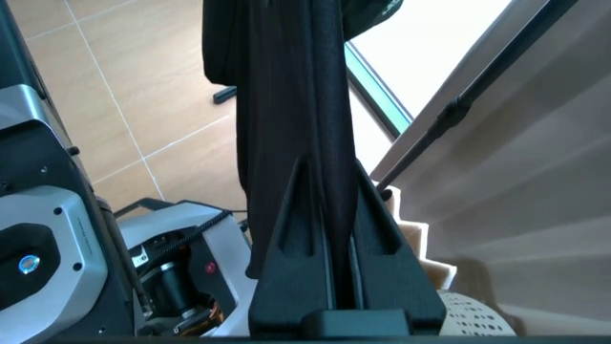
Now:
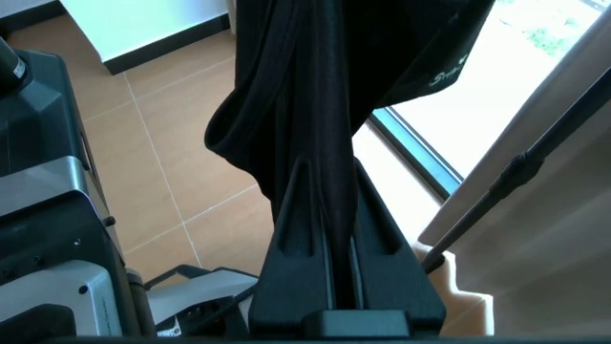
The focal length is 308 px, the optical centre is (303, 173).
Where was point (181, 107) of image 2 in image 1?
[133, 33]
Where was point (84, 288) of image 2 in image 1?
[59, 209]
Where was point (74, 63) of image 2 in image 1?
out of view
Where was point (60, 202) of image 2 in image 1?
[19, 131]
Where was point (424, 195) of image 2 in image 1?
[379, 133]
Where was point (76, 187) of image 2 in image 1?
[35, 117]
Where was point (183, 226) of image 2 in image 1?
[144, 162]
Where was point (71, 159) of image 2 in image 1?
[24, 87]
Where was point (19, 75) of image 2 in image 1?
out of view
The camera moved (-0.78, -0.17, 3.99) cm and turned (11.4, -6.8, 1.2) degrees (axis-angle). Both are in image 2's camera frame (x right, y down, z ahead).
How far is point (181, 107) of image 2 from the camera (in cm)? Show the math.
In image 1: (133, 33)
Lens distortion: small
Without the rotation = (133, 33) rotated by (-11.4, 6.8, -1.2) degrees = (185, 110)
Shift in x = 185 - 181 = 4 px, too small to triangulate
Depth by eye ~ 149.2 cm
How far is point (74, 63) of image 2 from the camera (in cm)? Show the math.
In image 1: out of view, so can't triangulate
Depth by eye ~ 170.3 cm
